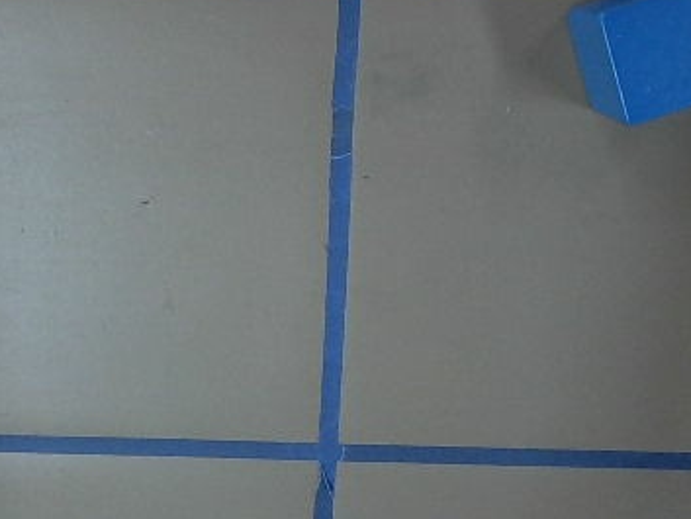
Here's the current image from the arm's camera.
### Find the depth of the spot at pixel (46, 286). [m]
0.443

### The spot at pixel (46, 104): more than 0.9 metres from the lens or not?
no

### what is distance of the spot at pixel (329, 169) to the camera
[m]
0.433

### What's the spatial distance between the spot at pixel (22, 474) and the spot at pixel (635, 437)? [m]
0.318

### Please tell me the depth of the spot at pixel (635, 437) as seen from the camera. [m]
0.480

